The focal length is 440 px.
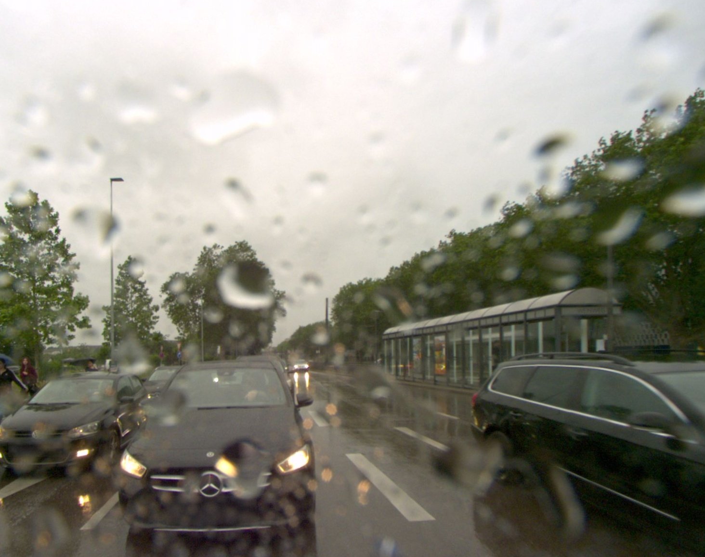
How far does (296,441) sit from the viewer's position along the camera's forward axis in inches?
154

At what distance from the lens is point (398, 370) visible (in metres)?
26.4

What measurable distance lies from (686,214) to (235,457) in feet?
120

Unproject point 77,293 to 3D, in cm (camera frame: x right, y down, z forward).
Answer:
(-1260, 48, 1819)

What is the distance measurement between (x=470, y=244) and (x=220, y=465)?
6653 centimetres

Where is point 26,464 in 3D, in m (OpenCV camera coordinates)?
(-4.22, 2.34, 4.65)

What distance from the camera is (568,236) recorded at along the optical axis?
37.8m

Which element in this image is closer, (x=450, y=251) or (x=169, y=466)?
(x=169, y=466)

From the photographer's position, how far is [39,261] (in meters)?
18.0

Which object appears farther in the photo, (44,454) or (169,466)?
(44,454)

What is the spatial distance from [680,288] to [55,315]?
1637 inches

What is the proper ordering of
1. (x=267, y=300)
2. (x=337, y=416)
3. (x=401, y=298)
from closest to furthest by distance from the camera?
(x=337, y=416) → (x=267, y=300) → (x=401, y=298)

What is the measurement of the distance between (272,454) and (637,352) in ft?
278

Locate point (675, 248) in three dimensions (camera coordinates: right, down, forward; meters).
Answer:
(20.62, -1.46, 35.41)

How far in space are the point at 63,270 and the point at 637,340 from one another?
80799 mm

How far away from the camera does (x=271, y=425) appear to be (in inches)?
163

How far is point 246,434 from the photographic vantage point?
3776 millimetres

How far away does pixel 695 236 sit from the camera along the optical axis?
125 feet

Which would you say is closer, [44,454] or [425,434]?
[44,454]

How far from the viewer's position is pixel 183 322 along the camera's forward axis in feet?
186

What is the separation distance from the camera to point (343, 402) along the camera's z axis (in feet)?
50.0

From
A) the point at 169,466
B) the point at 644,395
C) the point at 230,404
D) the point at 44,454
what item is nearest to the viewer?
the point at 169,466

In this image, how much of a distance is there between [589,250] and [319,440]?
34540 mm
